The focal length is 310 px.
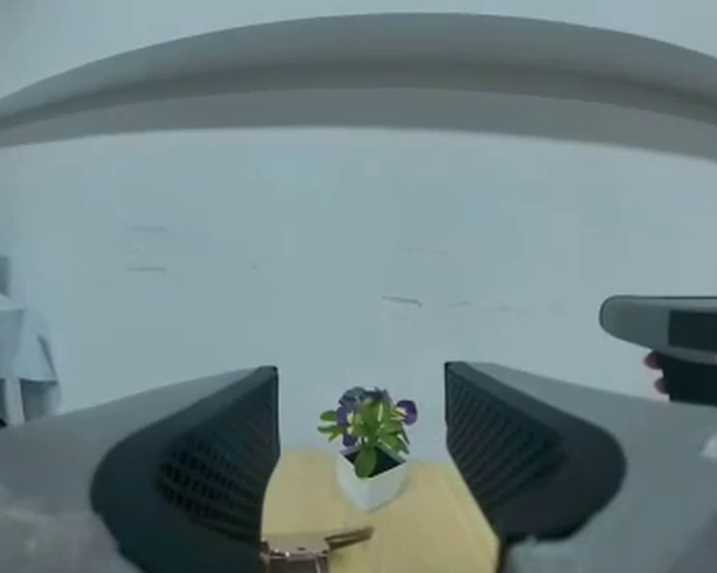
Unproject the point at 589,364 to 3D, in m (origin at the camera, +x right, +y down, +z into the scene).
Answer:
(0.436, 0.170, 0.539)

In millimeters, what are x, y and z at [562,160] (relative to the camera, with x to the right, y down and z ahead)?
(394, -221, 502)

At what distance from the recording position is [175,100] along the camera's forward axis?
25.26 inches

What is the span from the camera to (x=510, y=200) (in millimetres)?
532

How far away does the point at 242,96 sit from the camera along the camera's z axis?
1.987ft

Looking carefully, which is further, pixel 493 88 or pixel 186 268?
pixel 186 268

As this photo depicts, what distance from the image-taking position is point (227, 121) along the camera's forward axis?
0.62 meters

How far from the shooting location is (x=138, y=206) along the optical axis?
685mm

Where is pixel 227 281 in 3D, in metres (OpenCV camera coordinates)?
(-0.279, -0.003, 0.651)

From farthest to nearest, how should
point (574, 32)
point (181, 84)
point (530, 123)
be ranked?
point (181, 84) → point (530, 123) → point (574, 32)

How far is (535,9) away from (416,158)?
342mm

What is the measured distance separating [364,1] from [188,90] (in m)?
0.52

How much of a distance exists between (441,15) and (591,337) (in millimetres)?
640

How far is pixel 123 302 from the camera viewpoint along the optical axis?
716 mm

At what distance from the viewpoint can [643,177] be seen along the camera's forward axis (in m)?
0.47

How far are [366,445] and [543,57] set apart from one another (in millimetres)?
700

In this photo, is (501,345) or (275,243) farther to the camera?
(275,243)

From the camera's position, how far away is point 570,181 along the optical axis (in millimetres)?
505

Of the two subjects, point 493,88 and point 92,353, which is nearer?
point 493,88

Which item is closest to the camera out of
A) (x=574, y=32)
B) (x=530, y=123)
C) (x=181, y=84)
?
(x=574, y=32)

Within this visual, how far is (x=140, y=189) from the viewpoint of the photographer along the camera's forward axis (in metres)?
0.68

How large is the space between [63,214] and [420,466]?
115.2cm

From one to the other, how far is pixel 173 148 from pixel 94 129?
1.246ft
